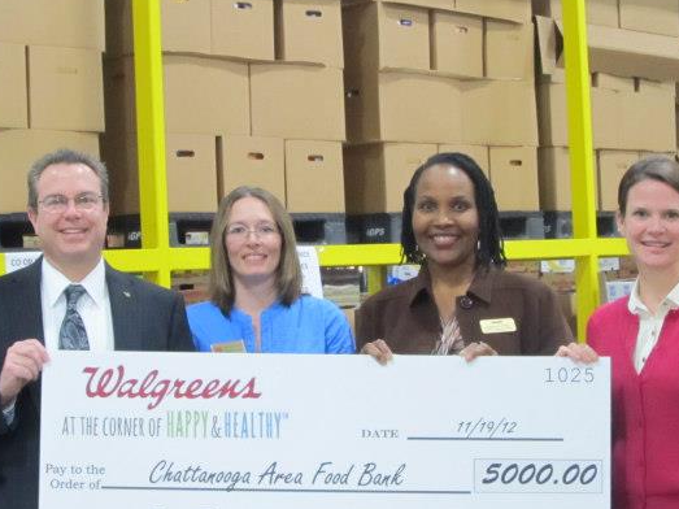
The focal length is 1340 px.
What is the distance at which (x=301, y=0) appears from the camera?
561 cm

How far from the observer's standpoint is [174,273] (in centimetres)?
642

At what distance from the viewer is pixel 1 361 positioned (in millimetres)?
3019

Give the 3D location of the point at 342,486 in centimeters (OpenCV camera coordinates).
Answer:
(1, 52, 304)

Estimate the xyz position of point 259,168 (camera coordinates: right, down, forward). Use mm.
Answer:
(-326, -349, 5413)

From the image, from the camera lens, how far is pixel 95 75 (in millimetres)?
4966

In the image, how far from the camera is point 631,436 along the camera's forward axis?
10.2 ft

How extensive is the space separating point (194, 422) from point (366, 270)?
3.54 meters

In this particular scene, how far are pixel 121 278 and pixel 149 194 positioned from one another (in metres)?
1.86

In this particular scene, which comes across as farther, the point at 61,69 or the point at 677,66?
the point at 677,66

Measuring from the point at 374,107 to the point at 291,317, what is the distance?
2700 millimetres

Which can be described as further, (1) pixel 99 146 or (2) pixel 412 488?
(1) pixel 99 146

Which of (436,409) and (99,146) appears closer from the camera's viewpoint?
(436,409)

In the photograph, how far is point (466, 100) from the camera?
6.30 m

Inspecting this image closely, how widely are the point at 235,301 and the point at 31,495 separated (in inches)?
28.4

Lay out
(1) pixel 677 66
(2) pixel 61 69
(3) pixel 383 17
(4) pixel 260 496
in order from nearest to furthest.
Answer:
(4) pixel 260 496 → (2) pixel 61 69 → (3) pixel 383 17 → (1) pixel 677 66

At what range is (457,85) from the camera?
20.6ft

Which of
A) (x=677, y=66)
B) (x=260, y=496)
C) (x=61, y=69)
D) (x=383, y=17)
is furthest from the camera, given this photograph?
(x=677, y=66)

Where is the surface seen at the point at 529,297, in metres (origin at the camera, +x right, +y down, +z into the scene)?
(0.44, 0.10, 3.15)

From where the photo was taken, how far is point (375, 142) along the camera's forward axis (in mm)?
5954

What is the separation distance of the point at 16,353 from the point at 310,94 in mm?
2916

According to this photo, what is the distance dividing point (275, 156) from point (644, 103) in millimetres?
2545

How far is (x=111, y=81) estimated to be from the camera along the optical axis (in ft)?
17.7
